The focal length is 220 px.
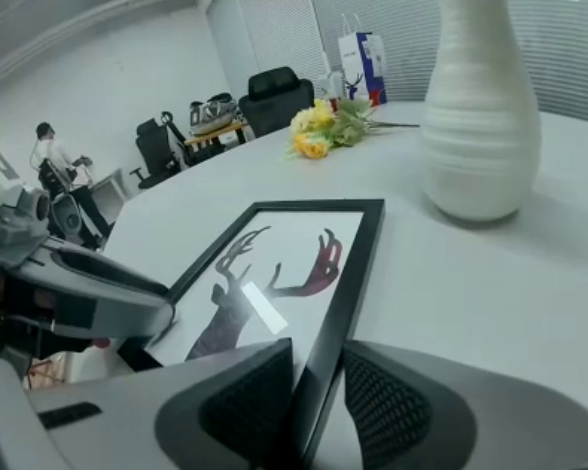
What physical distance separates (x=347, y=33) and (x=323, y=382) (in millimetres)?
1783

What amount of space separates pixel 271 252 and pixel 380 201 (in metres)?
0.110

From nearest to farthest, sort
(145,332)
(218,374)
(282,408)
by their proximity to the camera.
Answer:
(218,374)
(282,408)
(145,332)

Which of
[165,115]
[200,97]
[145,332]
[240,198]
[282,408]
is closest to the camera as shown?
[282,408]

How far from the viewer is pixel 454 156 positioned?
0.412 feet

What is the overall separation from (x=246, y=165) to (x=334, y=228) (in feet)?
1.218

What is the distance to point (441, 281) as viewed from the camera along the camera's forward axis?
0.127 meters

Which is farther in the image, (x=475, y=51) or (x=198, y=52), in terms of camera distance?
(x=198, y=52)

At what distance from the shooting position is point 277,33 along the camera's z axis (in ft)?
5.516

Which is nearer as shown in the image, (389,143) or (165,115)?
(389,143)

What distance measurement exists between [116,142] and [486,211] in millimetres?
4101

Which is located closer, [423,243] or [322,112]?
[423,243]

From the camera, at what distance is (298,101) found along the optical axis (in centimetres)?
142.2

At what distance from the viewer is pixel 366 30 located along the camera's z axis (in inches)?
40.87

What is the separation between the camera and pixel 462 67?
0.323 ft

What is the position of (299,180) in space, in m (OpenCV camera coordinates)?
(0.008, -0.081, 0.329)

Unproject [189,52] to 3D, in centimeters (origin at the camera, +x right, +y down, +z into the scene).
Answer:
(-164.4, -274.7, 274.6)

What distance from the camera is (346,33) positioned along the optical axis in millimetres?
1163

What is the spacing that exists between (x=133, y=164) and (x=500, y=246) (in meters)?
4.054

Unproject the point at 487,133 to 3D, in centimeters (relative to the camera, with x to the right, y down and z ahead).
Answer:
(11.8, -6.4, 10.2)

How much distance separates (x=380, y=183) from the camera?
0.252 meters

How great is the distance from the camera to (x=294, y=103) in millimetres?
1426

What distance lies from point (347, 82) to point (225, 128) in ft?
4.087
